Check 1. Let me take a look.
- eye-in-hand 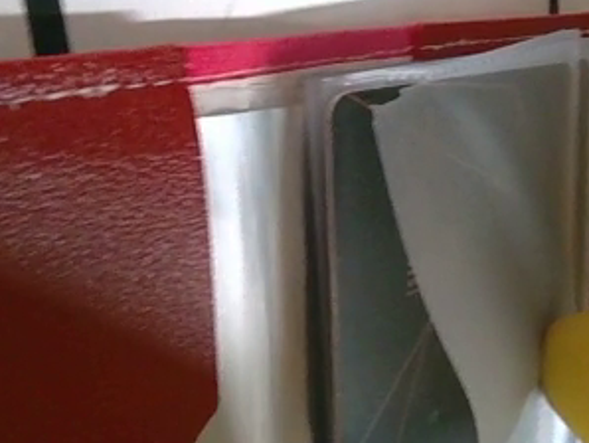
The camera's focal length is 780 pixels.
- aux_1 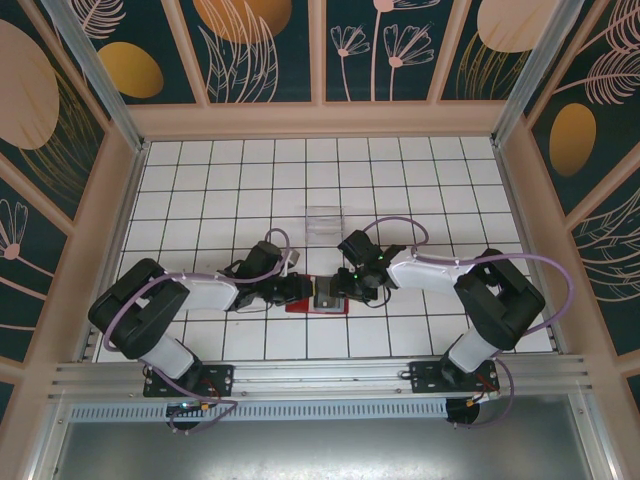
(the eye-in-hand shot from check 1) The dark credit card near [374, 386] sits 99 mm from the camera.
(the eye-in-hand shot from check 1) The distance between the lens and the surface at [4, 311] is 72 mm.
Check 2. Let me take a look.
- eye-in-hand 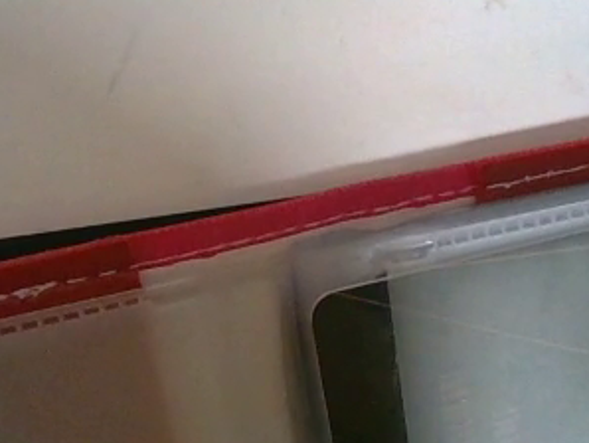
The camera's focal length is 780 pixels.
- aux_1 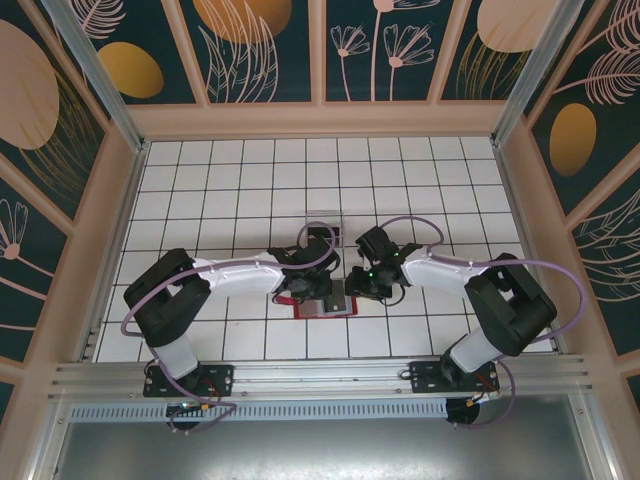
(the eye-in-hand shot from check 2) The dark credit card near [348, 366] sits 96 mm from the camera.
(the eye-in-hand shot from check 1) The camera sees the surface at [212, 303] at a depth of 88 mm.
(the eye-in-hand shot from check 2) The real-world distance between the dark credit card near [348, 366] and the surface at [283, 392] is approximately 9 mm.
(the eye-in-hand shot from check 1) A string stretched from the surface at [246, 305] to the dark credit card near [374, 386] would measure 21 mm.
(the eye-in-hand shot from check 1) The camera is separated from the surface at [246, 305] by 90 mm.
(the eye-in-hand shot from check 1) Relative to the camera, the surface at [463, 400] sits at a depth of 112 mm.
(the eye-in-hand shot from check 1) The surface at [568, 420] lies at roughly 128 mm from the camera.
